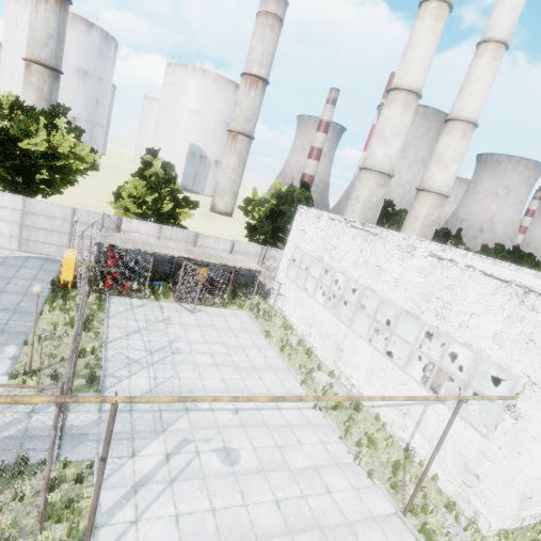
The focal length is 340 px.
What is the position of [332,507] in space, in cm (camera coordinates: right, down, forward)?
(189, 731, 1058)

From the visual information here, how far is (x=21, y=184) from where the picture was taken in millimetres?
23064

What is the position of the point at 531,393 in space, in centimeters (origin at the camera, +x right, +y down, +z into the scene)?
(806, 380, 1093)

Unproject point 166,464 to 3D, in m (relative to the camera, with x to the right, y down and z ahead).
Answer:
(-3.15, 5.88, 10.16)

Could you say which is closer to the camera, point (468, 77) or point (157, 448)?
point (157, 448)

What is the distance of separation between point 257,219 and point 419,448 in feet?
76.9

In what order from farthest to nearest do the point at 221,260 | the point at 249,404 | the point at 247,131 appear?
the point at 247,131 > the point at 221,260 > the point at 249,404

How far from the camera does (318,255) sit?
2215 cm

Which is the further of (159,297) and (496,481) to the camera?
(159,297)

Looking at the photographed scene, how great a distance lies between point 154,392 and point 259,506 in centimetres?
573

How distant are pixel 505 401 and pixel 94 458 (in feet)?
42.6

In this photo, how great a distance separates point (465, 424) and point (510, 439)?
1450mm

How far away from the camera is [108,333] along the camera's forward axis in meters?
16.0

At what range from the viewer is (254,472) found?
10888 millimetres

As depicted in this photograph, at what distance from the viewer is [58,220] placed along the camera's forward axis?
73.8ft

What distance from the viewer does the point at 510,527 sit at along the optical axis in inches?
463

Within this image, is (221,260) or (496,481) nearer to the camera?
(496,481)

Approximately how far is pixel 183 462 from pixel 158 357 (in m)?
5.85

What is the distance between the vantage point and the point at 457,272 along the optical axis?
13.7 m

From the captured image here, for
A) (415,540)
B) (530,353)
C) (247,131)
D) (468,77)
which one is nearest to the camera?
(415,540)

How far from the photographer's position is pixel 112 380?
42.6 ft

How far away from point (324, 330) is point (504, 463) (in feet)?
34.1

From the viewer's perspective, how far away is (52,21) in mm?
52893
